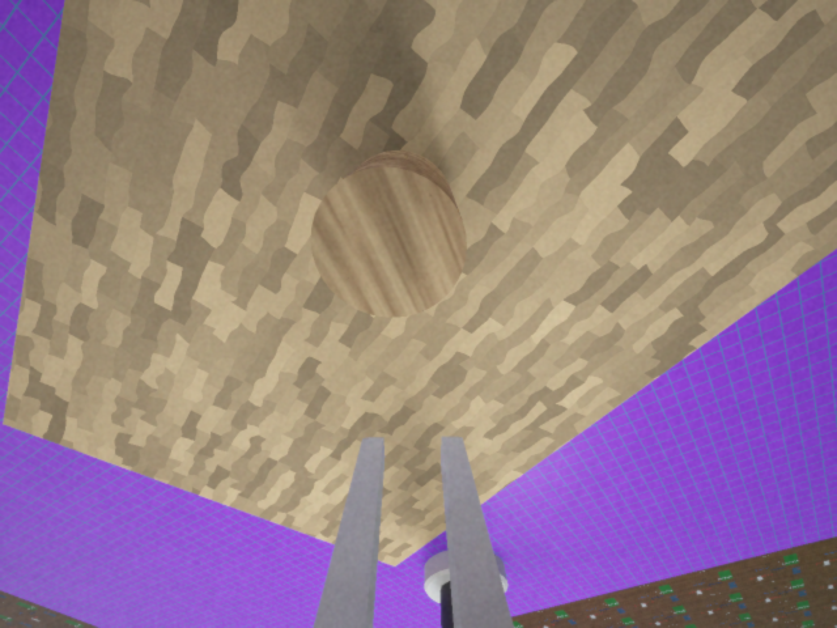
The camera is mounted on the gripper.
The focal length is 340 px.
Which one, up or down in the camera frame, makes the tool point straight at the cylinder?
(A) up
(B) down

A

What two moves in the plane at right angles to the fingers would put the TCP in line with the point at <170, 122>?
(A) right 12 centimetres; down 10 centimetres
(B) left 12 centimetres; down 10 centimetres
(C) left 12 centimetres; up 10 centimetres
(D) right 12 centimetres; up 10 centimetres

C

Estimate how far from the lens the point at <583, 279> is.
(A) 21 centimetres
(B) 14 centimetres

A

How far do the arm's fingertips sit from the point at <704, 543>?
(A) 42 centimetres
(B) 80 centimetres

A

Side offset from my fingertips to the point at <583, 279>?
(A) left 10 centimetres
(B) right 10 centimetres

B

